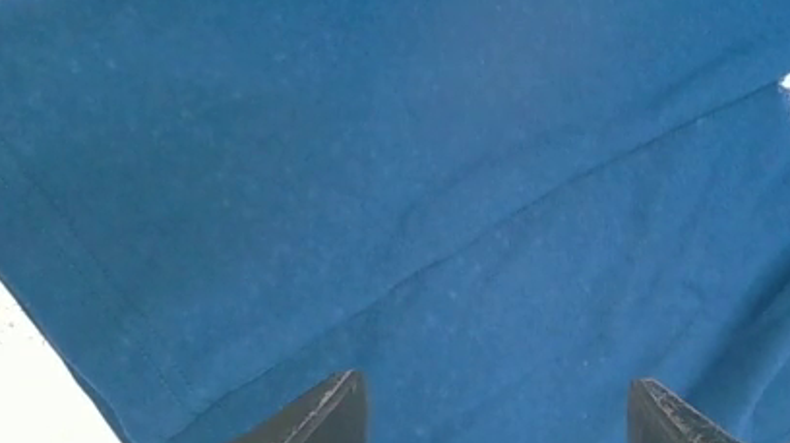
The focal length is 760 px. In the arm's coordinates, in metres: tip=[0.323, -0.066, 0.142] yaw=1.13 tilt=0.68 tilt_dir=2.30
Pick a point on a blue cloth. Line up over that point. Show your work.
Blue cloth: pixel (430, 120)
Spot straight below the gripper: (392, 266)
Offset right in the image ≈ 0.015 m
Offset up in the image ≈ 0.048 m
Image right, in the arm's axes = (cos(yaw), sin(yaw)) = (cos(1.13), sin(1.13)) = (0.427, 0.904)
Image up, in the arm's axes = (-sin(yaw), cos(yaw)) = (-0.904, 0.427)
Move = offset right × image right + offset up × image up = 0.015 × (0.427, 0.904) + 0.048 × (-0.904, 0.427) = (-0.037, 0.034) m
New position = tip + move = (0.323, -0.066) + (-0.037, 0.034) = (0.286, -0.032) m
Length of the move = √((-0.037)² + 0.034²) = 0.050 m
Lined up to begin with (within 0.02 m)? 0.050 ≥ 0.02, so no
